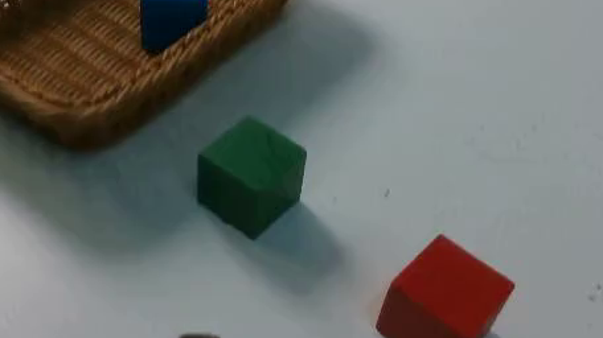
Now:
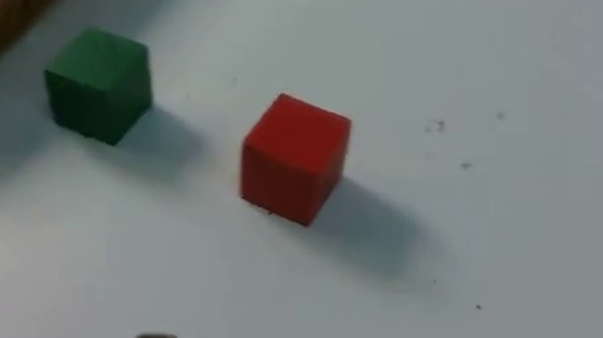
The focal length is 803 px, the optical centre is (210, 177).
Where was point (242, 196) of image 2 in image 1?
[379, 328]
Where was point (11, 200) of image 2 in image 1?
[141, 279]
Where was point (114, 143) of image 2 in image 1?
[254, 237]
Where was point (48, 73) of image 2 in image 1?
[201, 157]
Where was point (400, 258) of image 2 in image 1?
out of view
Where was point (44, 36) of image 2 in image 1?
[199, 105]
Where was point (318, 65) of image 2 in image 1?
[477, 193]
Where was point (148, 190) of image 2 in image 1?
[280, 299]
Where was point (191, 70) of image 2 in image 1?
[342, 172]
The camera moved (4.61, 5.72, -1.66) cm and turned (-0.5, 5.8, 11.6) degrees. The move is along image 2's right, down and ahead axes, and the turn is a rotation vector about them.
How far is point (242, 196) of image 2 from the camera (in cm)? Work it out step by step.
Match in image 1: (379, 328)
Lens distortion: small
Corrected for the turn = (379, 328) rotated by (0.5, -5.8, -11.6) degrees = (321, 290)
Parallax in y = 290 − 196 = 94 px
Pixels from centre = 290 − 177 = 113 px
Depth = (focal length × move down − pixels from centre × move ahead) ÷ parallax = (803 × 5.72 − 113 × (-1.66)) ÷ 94 = (4593.16 − (-187.58)) ÷ 94 = 4780.74 ÷ 94 = 50.9 cm
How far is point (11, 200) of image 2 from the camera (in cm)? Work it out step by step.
Match in image 1: (141, 279)
Lens distortion: small
Corrected for the turn = (141, 279) rotated by (0.5, -5.8, -11.6) degrees = (80, 293)
Parallax in y = 293 − 200 = 93 px
Pixels from centre = 293 − 177 = 116 px
Depth = (focal length × move down − pixels from centre × move ahead) ÷ parallax = (803 × 5.72 − 116 × (-1.66)) ÷ 93 = (4593.16 − (-192.56)) ÷ 93 = 4785.72 ÷ 93 = 51.5 cm
